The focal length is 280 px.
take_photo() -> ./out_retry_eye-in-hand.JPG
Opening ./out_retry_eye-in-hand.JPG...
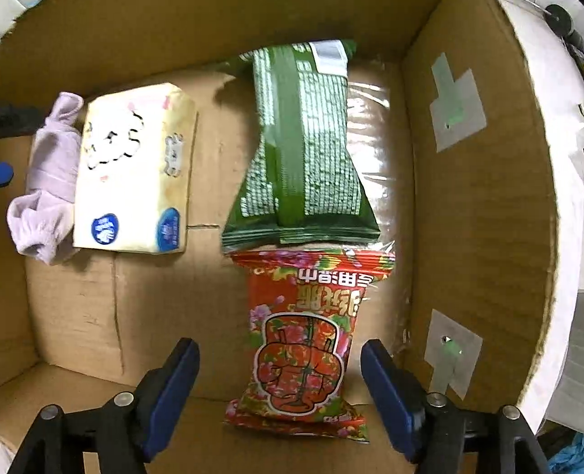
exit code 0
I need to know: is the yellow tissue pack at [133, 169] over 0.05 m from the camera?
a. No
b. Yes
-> b. Yes
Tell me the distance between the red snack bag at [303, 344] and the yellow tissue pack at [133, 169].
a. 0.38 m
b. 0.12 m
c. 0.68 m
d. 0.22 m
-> b. 0.12 m
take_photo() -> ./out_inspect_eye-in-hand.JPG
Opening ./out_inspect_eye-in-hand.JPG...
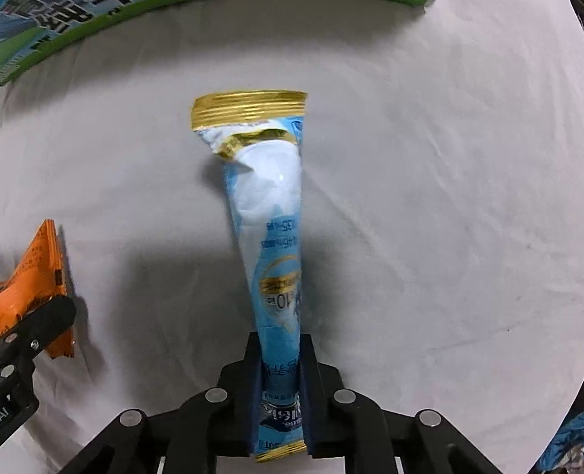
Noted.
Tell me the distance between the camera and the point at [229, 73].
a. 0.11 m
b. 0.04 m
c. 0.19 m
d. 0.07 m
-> a. 0.11 m
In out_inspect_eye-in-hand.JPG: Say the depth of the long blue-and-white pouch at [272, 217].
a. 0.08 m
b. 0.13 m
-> a. 0.08 m
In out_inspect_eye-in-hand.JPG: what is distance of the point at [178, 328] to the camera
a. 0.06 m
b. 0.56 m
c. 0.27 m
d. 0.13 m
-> d. 0.13 m
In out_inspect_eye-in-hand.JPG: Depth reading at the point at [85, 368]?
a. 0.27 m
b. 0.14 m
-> b. 0.14 m
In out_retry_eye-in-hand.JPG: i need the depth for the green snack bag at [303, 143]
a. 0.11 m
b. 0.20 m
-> a. 0.11 m
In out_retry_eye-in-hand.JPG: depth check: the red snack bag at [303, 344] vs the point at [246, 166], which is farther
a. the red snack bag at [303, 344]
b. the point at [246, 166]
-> b. the point at [246, 166]
